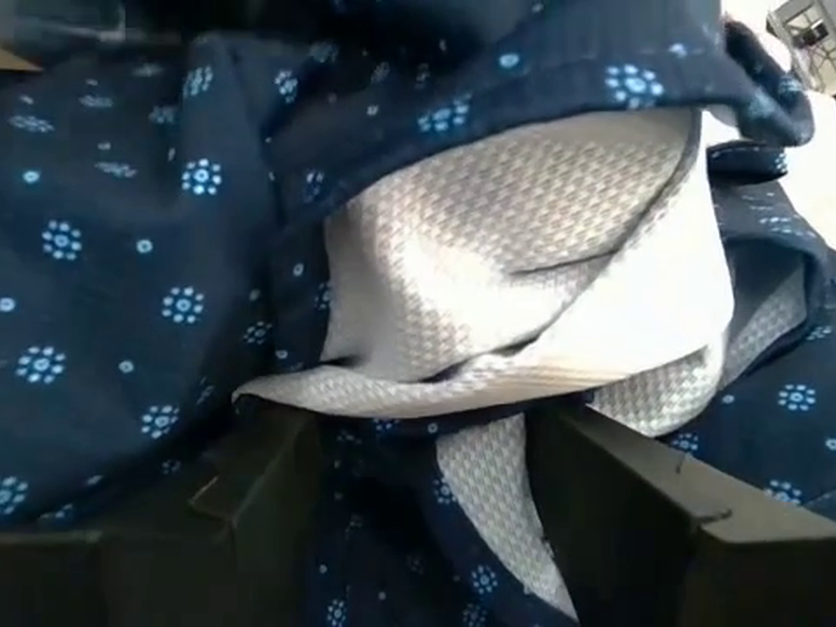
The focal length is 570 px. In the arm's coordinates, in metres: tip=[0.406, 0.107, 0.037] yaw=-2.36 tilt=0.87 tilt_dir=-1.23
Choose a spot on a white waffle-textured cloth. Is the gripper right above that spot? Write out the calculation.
White waffle-textured cloth: pixel (551, 262)
Spot straight below the gripper: (424, 412)
Error right in the image ≈ 0.001 m
Error up in the image ≈ 0.015 m
Image right, in the arm's axes = (cos(yaw), sin(yaw)) = (cos(-2.36), sin(-2.36)) = (-0.710, -0.704)
Image up, in the arm's axes = (-sin(yaw), cos(yaw)) = (0.704, -0.710)
Move = error right × image right + error up × image up = 0.001 × (-0.710, -0.704) + 0.015 × (0.704, -0.710) = (0.010, -0.011) m
New position = tip + move = (0.406, 0.107) + (0.010, -0.011) = (0.416, 0.096) m
Length of the move = √(0.010² + (-0.011)²) = 0.015 m
Lined up (within 0.02 m)? 0.015 < 0.02, so yes
